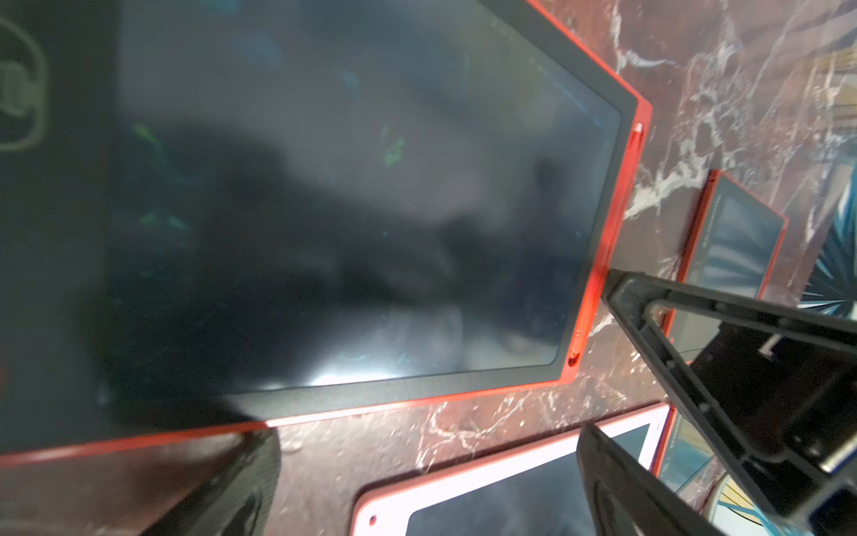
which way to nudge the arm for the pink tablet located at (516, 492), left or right right
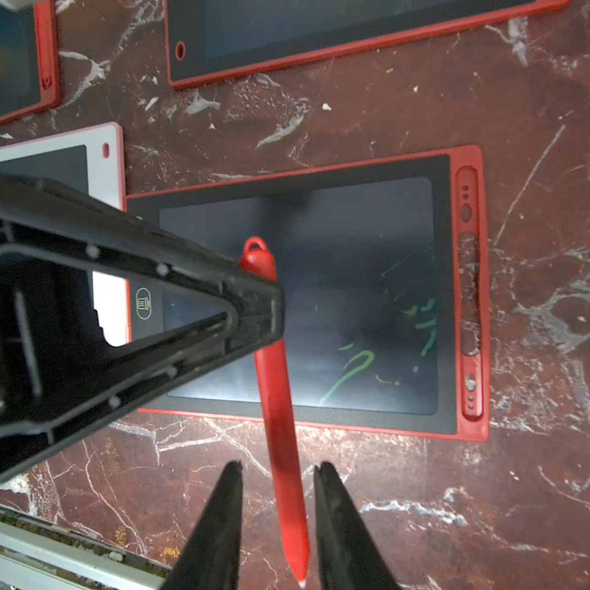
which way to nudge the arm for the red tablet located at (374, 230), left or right right
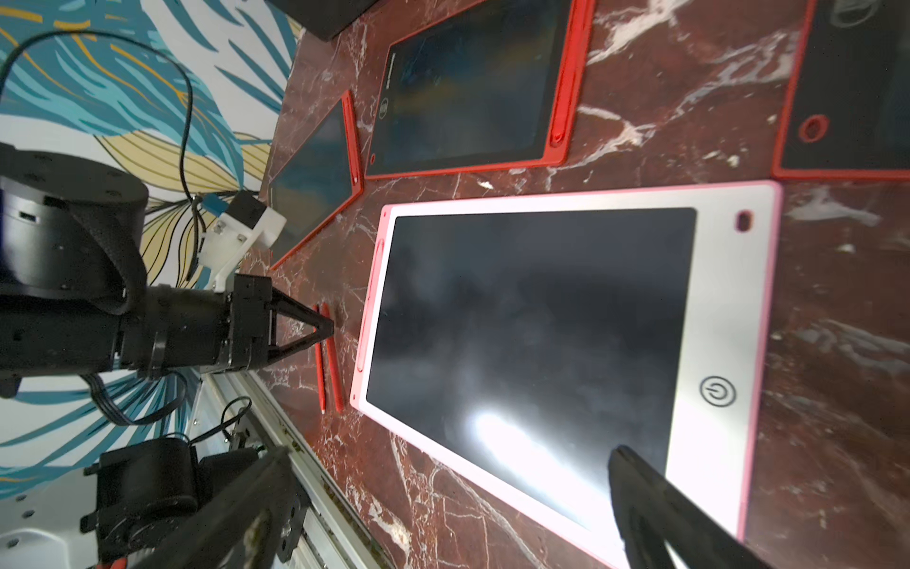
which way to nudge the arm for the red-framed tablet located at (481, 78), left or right right
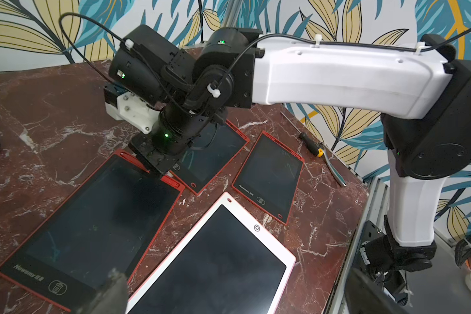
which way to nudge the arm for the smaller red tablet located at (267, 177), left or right right
